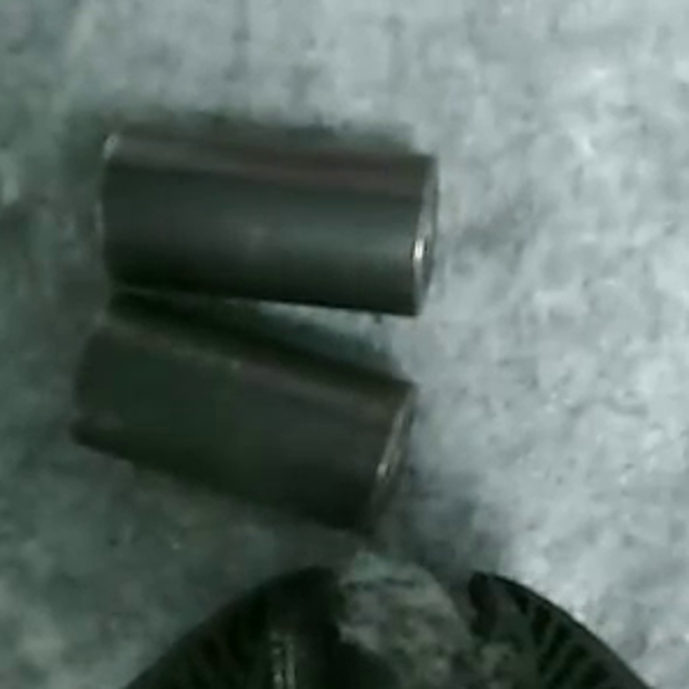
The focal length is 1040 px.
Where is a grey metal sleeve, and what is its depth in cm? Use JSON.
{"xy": [328, 228], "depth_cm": 10.5}
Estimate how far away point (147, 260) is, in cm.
10.7
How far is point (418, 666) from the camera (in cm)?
10.4
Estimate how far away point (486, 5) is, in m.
0.118
